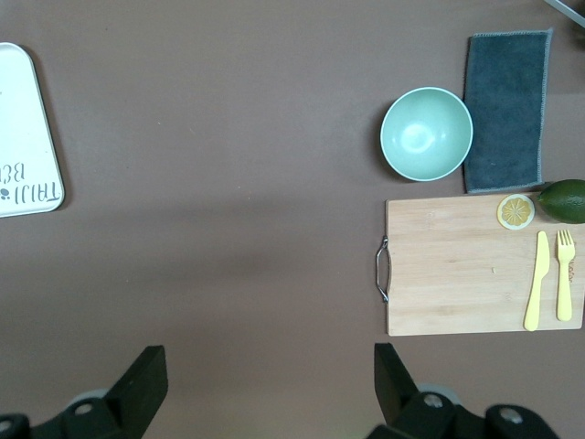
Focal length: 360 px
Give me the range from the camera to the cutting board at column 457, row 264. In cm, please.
Close to 58.3 centimeters.
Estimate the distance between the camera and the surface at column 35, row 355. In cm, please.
It's roughly 63.8 centimeters from the lens.
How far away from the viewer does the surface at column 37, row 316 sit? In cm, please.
Depth: 62.5 centimeters.
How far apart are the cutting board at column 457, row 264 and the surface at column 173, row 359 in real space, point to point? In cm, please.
I'd say 52.3 centimeters.
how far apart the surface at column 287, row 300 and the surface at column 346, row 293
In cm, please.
roughly 10.3 centimeters
